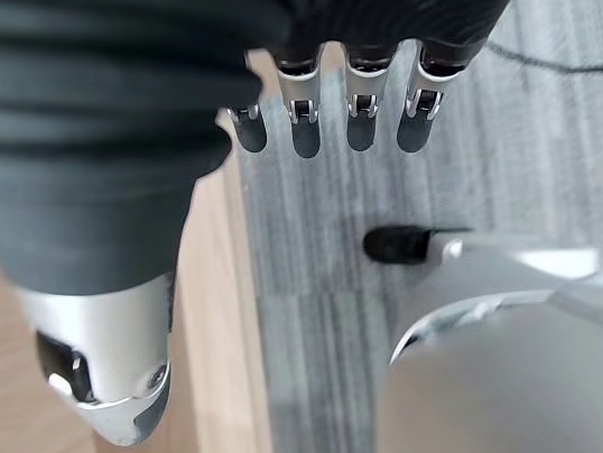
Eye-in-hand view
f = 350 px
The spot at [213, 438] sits 62.2 centimeters from the camera.
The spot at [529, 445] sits 12.1 centimeters from the camera.
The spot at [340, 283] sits 63.5 centimeters from the camera.
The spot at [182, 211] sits 6.9 centimeters from the camera.
